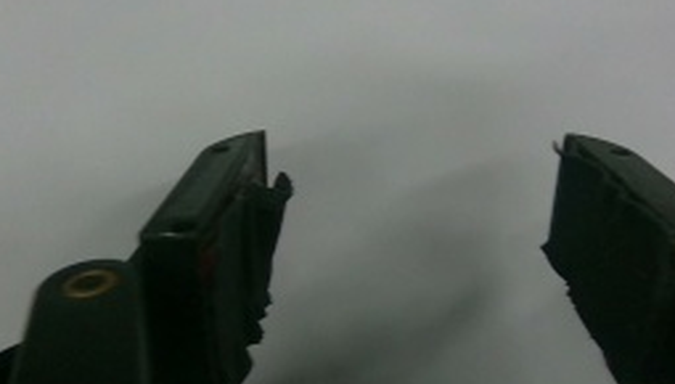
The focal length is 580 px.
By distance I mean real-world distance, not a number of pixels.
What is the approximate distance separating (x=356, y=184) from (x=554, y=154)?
4.6cm

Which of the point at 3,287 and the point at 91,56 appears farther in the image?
the point at 91,56

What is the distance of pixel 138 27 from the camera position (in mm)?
145

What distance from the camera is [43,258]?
0.414 ft

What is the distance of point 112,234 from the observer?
0.125 m

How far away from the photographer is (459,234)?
0.122 meters

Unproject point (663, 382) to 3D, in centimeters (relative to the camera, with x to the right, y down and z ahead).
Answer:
(4.3, 2.5, 7.5)

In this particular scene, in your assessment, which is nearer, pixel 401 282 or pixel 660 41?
pixel 401 282

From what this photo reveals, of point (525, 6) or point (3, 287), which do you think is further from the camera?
point (525, 6)

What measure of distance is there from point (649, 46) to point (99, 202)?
0.136 meters

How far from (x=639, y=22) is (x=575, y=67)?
2.3 centimetres

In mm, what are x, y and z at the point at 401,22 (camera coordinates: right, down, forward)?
(16, -43, 143)

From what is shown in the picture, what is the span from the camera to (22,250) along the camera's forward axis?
124mm

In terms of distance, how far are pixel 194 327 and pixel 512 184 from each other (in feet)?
0.259

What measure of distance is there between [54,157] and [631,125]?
13.3 centimetres

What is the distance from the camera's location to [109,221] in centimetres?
12.6

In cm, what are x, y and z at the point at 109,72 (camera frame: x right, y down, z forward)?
(-5.5, -2.9, 14.0)

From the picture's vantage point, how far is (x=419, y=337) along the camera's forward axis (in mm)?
116

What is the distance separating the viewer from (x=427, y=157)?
129 millimetres

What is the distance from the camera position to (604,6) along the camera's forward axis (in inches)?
5.67
